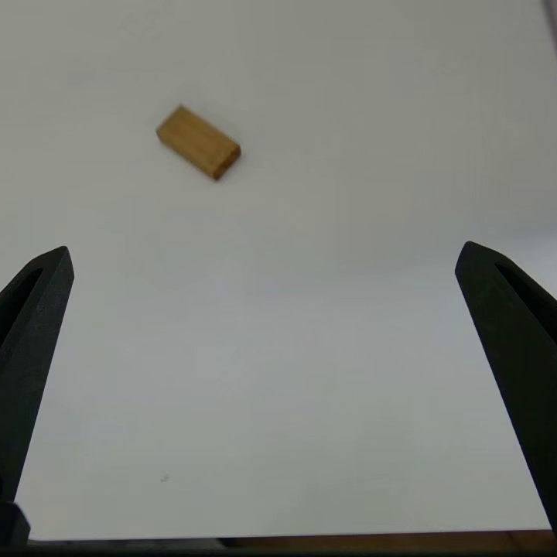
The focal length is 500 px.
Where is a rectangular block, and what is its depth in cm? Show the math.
Location: (189, 136)
Opposite edges: (186, 159), (211, 124)
Size in the image = √((211 - 186)² + (159 - 124)²) = 43 px
True size ≈ 3.1 cm
Depth = focal length × true size / size in the image = 500 × 3.1 / 43 = 36.0 cm
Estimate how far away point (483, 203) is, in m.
0.338
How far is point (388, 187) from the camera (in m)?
0.349
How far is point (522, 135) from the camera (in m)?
0.348
